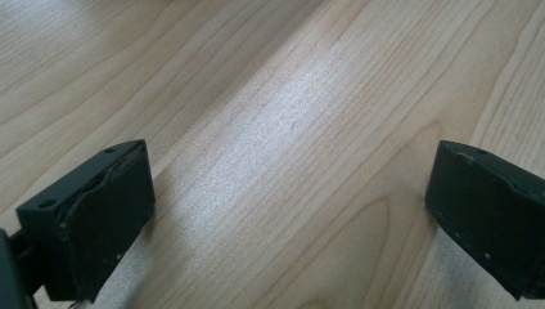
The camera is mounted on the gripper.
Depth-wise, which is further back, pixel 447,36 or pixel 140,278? pixel 447,36
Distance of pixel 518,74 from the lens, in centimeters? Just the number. 12.8
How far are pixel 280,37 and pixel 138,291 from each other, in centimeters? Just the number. 11.7
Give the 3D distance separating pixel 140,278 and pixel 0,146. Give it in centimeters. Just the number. 7.7
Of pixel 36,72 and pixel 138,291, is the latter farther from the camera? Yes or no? No.
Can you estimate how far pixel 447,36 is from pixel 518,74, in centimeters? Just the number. 3.5
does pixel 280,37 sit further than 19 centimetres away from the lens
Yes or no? No.
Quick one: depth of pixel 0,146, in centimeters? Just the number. 10.6
